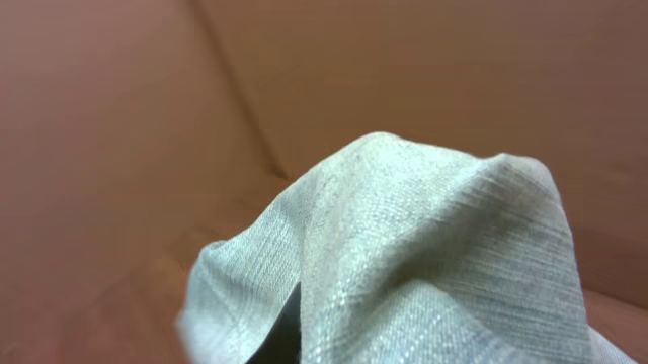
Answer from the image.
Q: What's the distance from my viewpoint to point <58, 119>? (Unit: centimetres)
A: 66 cm
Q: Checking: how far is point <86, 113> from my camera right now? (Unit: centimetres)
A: 69 cm
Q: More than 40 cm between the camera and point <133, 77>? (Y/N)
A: Y
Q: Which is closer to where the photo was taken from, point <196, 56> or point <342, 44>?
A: point <342, 44>
